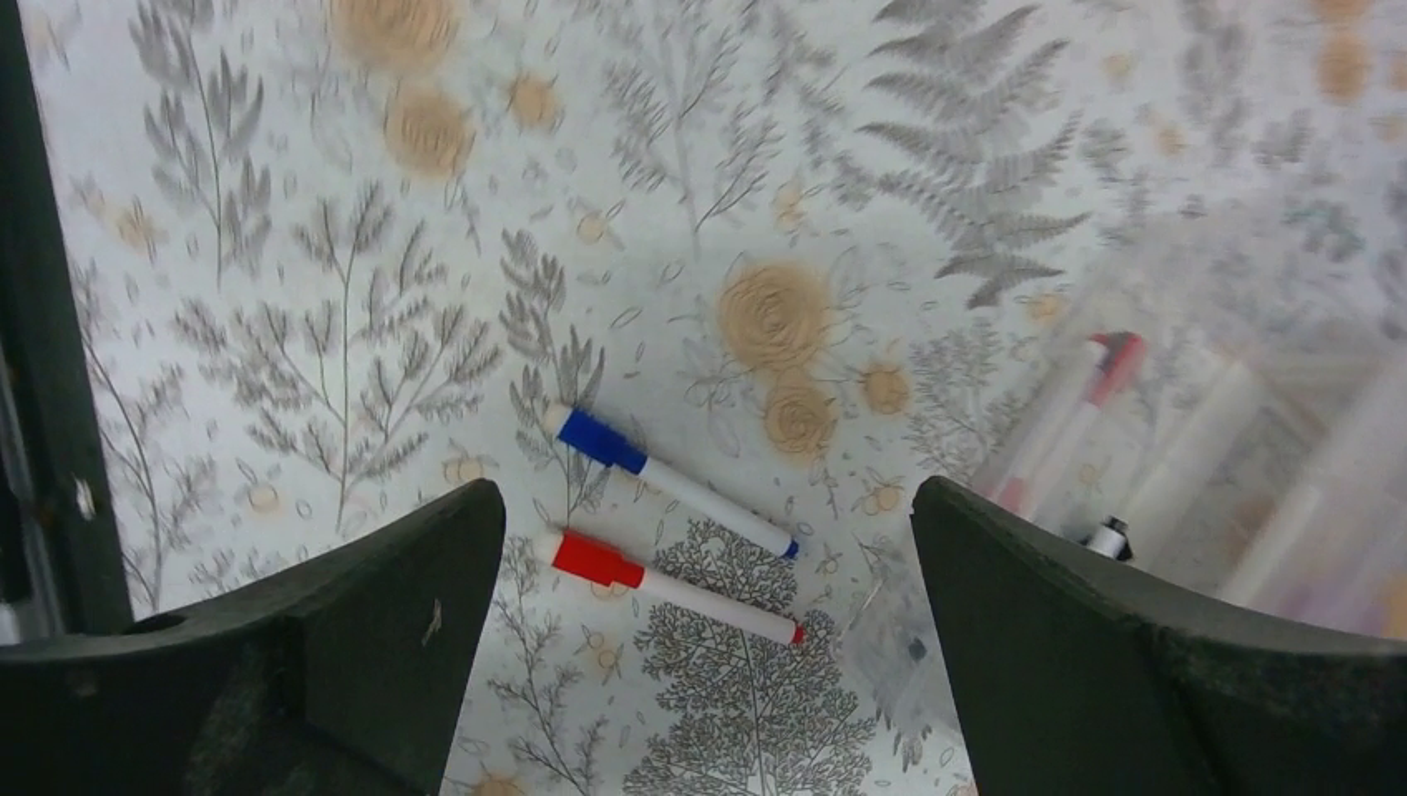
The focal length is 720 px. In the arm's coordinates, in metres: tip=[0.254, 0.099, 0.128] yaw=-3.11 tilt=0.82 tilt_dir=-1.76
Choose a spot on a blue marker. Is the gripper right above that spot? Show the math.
Blue marker: pixel (573, 427)
Where the gripper would land: (636, 429)
Error right in the picture ≈ -0.024 m
Error up in the picture ≈ 0.003 m
Picture right, in the arm's axes = (cos(yaw), sin(yaw)) = (cos(-3.11), sin(-3.11)) = (-1.000, -0.032)
Picture up, in the arm's axes = (-sin(yaw), cos(yaw)) = (0.032, -1.000)
Move = error right × picture right + error up × picture up = -0.024 × (-1.000, -0.032) + 0.003 × (0.032, -1.000) = (0.024, -0.002) m
New position = tip + move = (0.254, 0.099) + (0.024, -0.002) = (0.278, 0.097) m
Length of the move = √(0.024² + (-0.002)²) = 0.024 m
Lined up (within 0.02 m)? 0.024 ≥ 0.02, so no
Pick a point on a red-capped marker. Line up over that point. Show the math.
Red-capped marker: pixel (583, 556)
Where the gripper would land: (636, 429)
Error right in the picture ≈ -0.021 m
Error up in the picture ≈ -0.045 m
Picture right, in the arm's axes = (cos(yaw), sin(yaw)) = (cos(-3.11), sin(-3.11)) = (-1.000, -0.032)
Picture up, in the arm's axes = (-sin(yaw), cos(yaw)) = (0.032, -1.000)
Move = error right × picture right + error up × picture up = -0.021 × (-1.000, -0.032) + (-0.045) × (0.032, -1.000) = (0.020, 0.046) m
New position = tip + move = (0.254, 0.099) + (0.020, 0.046) = (0.274, 0.145) m
Length of the move = √(0.020² + 0.046²) = 0.050 m
Already lined up (within 0.02 m)? 0.050 ≥ 0.02, so no
